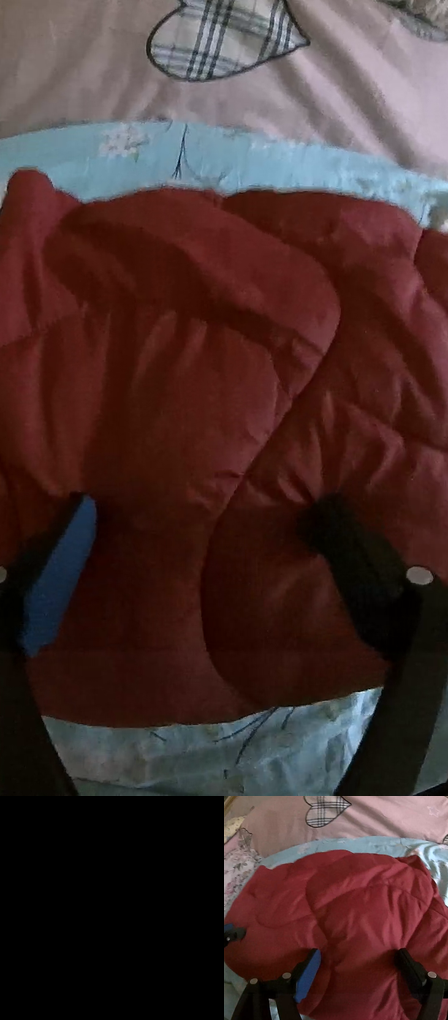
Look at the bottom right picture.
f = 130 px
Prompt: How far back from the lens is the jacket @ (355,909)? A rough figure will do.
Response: 14 centimeters

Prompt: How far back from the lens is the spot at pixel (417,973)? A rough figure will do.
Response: 6 centimeters

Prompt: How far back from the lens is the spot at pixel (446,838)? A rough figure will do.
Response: 30 centimeters

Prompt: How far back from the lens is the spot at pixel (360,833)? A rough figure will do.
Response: 44 centimeters

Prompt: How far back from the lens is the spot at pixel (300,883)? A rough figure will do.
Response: 21 centimeters

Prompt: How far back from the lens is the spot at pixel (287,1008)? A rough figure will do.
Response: 5 centimeters

